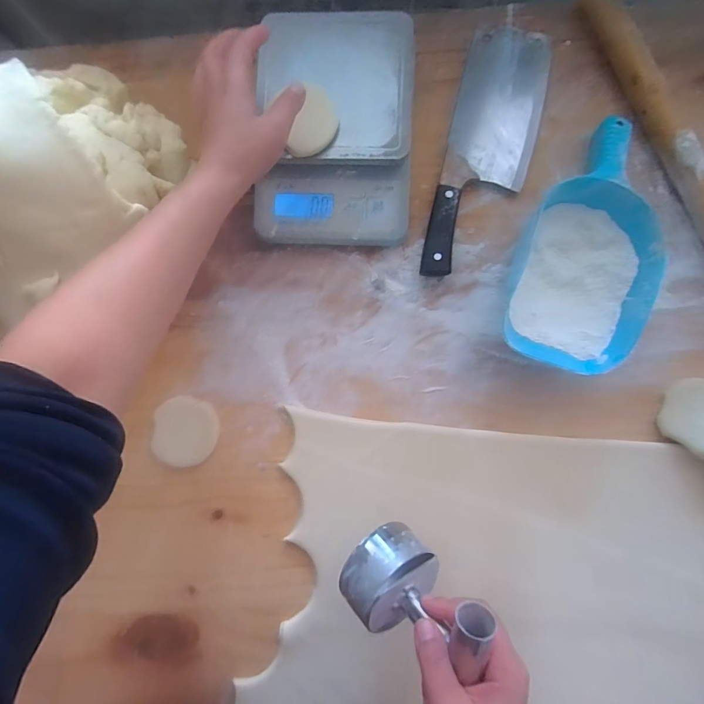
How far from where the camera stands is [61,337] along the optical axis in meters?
0.25

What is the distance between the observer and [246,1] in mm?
572

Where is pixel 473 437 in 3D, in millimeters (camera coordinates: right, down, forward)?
(126, 89, 437)

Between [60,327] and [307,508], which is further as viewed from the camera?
[307,508]

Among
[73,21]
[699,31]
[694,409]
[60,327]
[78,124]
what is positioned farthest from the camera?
[73,21]

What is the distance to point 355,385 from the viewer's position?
1.458 feet

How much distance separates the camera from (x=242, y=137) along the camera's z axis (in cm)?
33.6

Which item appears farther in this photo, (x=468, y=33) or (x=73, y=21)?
(x=73, y=21)

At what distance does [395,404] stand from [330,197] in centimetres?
22.4

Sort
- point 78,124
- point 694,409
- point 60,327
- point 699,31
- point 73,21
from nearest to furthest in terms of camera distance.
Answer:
1. point 60,327
2. point 78,124
3. point 694,409
4. point 699,31
5. point 73,21

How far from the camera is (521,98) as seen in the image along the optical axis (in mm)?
456

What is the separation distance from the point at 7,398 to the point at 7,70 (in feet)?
0.89

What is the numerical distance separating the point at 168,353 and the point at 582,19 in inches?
22.78

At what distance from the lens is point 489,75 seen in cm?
46.2

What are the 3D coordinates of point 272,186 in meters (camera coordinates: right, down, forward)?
(-0.082, -0.170, 0.436)

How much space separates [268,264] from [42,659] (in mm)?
447

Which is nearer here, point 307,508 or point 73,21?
point 307,508

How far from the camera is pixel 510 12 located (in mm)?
475

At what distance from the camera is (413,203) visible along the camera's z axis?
1.505ft

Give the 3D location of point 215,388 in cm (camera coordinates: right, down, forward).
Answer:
(-14.4, 3.8, 44.5)

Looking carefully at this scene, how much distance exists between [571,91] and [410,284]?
0.900ft

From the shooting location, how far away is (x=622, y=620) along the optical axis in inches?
17.76

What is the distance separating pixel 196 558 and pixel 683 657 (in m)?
0.51
